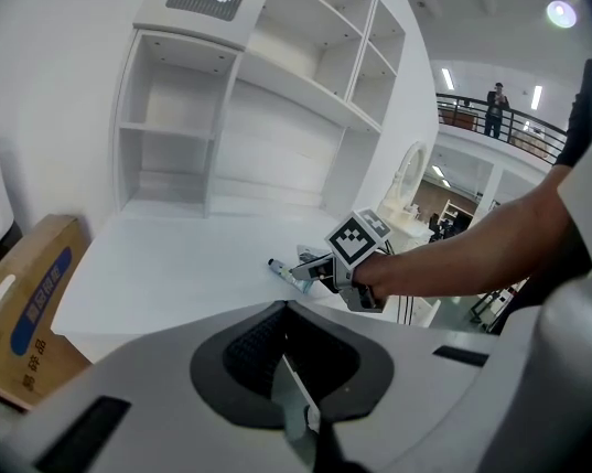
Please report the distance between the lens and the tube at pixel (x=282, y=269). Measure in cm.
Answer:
37.8 cm
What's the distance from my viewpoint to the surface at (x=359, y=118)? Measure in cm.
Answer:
59.7 cm
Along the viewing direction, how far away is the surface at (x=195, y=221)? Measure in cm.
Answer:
45.1 cm
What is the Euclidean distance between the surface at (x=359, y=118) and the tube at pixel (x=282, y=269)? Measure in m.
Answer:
0.691 m
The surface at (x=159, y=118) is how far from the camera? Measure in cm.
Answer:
40.5 cm
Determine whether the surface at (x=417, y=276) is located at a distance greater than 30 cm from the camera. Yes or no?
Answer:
No
